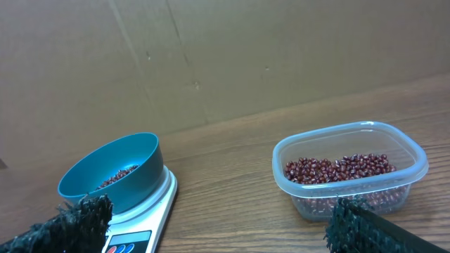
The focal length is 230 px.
Along the direction of approach, how far does the bowl at x=133, y=150 lie ahead of the tips? Answer: 32.2 cm
To aim the TCP right at the scale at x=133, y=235, is that up or down in the image? Answer: down
how much do we shift the wrist sideways to center the fingers on the bowl at x=133, y=150 Answer: left by 18.1 cm
lateral offset of the scale from the gripper fingers? Answer: left by 13.0 cm
Quick check: fingertips to the scale, along the approach axis, how far? Answer: 15.9 cm
